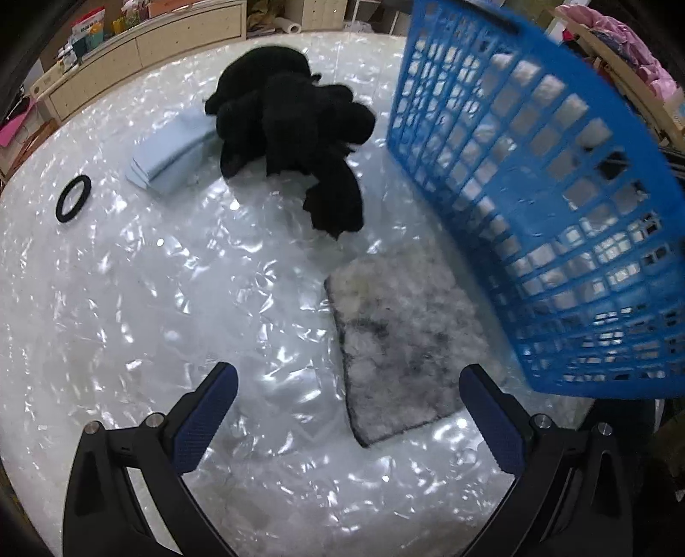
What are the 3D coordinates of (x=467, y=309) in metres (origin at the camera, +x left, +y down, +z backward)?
(-0.070, 0.013, -0.141)

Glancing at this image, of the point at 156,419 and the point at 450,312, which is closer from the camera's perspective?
the point at 156,419

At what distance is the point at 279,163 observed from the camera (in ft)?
0.455

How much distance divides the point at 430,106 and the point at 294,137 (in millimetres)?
78

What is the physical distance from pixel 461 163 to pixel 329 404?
145mm

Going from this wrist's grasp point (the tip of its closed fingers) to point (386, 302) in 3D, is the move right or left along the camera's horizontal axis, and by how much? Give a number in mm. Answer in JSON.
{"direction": "right", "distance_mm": 20}

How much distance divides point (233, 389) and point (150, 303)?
0.071 m

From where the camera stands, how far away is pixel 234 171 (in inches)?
5.86

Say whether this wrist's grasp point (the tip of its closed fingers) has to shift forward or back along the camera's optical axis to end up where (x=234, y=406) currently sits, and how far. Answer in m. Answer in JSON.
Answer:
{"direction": "back", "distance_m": 0.020}

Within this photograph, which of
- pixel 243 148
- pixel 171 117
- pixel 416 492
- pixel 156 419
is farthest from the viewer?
pixel 171 117

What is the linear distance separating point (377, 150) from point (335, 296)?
0.121 metres

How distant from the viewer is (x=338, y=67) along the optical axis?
0.735 feet

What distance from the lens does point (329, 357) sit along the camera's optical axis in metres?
0.126

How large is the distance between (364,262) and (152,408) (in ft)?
0.469

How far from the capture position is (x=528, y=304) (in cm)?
12.3

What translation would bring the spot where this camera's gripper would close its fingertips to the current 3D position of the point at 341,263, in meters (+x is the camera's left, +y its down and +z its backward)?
(0.002, -0.047, -0.013)

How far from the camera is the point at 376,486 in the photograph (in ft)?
0.354

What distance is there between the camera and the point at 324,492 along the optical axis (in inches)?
4.05

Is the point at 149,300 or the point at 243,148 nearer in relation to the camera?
the point at 149,300

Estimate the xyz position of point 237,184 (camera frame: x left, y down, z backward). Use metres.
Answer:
(0.070, -0.065, -0.149)

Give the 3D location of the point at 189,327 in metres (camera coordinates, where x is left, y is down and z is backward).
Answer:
(0.082, 0.021, -0.118)

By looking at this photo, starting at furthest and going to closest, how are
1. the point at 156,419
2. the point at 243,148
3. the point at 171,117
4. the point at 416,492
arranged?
1. the point at 171,117
2. the point at 243,148
3. the point at 416,492
4. the point at 156,419

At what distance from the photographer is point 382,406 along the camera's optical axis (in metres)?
0.114

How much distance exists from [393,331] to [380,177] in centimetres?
10.7

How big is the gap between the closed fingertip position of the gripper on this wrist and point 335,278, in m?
0.040

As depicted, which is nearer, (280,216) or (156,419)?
(156,419)

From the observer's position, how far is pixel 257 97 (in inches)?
4.61
